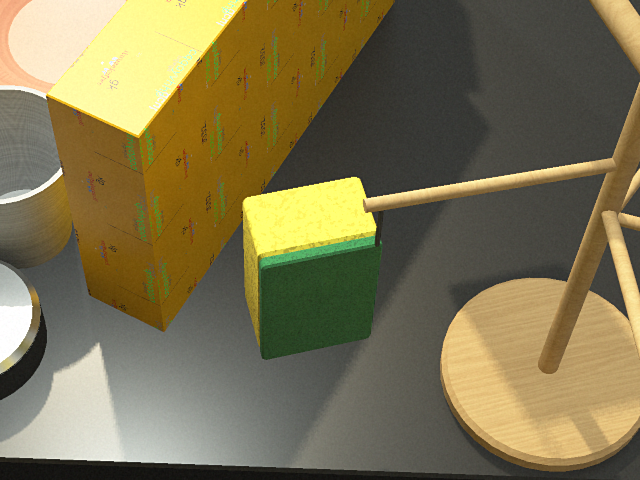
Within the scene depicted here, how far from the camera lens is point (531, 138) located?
861 mm

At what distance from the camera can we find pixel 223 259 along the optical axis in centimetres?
80.0

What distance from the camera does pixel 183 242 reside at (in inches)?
28.89

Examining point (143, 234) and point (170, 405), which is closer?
point (143, 234)

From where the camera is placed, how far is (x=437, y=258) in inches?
31.73

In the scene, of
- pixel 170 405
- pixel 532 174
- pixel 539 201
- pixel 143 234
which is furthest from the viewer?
pixel 539 201

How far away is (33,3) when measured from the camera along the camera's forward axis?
0.907 metres

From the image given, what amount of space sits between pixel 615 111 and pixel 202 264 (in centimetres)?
30.3

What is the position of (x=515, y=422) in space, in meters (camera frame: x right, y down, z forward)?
(0.109, 0.102, 0.730)

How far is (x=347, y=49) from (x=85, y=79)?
27.4 cm

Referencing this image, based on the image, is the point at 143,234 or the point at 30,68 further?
the point at 30,68

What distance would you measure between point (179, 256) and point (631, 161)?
10.72 inches

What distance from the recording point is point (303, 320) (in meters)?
0.633

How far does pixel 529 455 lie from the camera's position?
2.361 ft

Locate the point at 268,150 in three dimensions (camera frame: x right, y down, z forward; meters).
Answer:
(-0.032, -0.055, 0.804)

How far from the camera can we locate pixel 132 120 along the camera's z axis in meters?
0.620

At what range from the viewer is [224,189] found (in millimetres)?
760

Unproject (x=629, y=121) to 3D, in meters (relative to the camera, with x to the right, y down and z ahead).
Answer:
(0.133, -0.051, 0.563)

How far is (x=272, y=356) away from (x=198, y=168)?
0.384 feet

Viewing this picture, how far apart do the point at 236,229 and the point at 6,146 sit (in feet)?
0.487

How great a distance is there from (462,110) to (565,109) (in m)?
0.070

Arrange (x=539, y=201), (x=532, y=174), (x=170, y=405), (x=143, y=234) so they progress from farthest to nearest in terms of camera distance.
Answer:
1. (x=539, y=201)
2. (x=170, y=405)
3. (x=143, y=234)
4. (x=532, y=174)
